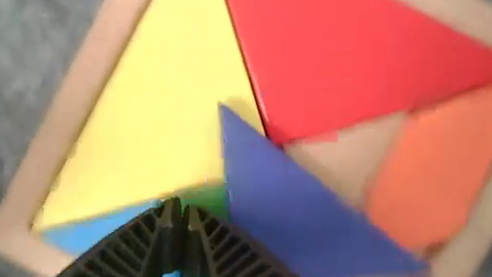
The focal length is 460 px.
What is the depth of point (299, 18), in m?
0.122
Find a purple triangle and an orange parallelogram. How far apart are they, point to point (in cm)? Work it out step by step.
Purple triangle: pixel (300, 202), depth ≈ 11.9 cm
Orange parallelogram: pixel (437, 167), depth ≈ 12.1 cm
Difference in the image plane ≈ 3.7 cm
Depth difference = 12.1 - 11.9 = 0.2 cm
Straight-line distance = sqrt(difference in the image plane^2 + depth difference^2) = sqrt(3.7^2 + 0.2^2) = 3.7 cm
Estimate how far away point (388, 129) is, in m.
0.122
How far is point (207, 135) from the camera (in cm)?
12.5
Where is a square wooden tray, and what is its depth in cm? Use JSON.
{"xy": [86, 70], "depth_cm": 12.8}
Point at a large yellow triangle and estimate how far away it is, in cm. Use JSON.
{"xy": [157, 101], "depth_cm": 12.6}
